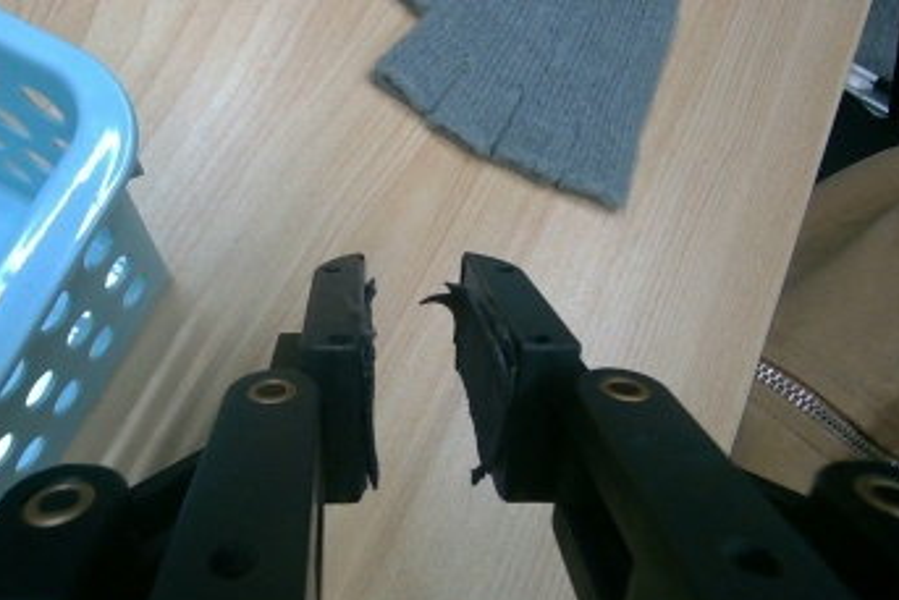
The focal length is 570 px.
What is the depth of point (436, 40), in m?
0.202
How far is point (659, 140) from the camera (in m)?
0.203
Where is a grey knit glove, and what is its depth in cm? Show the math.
Pixel: (528, 74)
Edge pixels: (405, 39), (648, 105)
Size in pixels = sqrt((648 - 405)^2 + (105 - 39)^2) = 252 px
True size: about 9.1 cm
Depth = focal length * true size / size in pixels = 570 * 9.1 / 252 = 20.6 cm
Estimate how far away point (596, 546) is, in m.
0.071
